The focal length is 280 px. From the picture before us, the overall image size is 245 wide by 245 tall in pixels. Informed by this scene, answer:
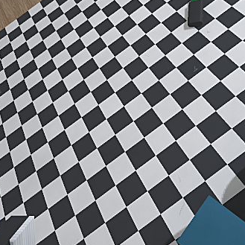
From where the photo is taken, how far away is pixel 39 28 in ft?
1.411

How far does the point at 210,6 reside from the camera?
30.2 centimetres

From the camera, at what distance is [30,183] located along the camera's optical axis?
309mm

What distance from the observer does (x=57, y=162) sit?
1.000 feet

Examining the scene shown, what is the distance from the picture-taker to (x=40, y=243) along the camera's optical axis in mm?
274

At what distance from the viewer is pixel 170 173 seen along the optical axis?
0.797 feet

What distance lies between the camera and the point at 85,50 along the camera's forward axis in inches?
14.32

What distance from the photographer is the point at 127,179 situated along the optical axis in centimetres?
26.0

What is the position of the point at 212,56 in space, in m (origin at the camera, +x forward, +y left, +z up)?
(0.273, -0.093, 0.068)

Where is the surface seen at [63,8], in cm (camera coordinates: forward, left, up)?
(42.6, 8.6, 17.2)

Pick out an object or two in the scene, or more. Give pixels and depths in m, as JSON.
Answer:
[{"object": "cube", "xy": [218, 240], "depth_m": 0.171}, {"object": "plug", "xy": [195, 10], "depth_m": 0.300}]
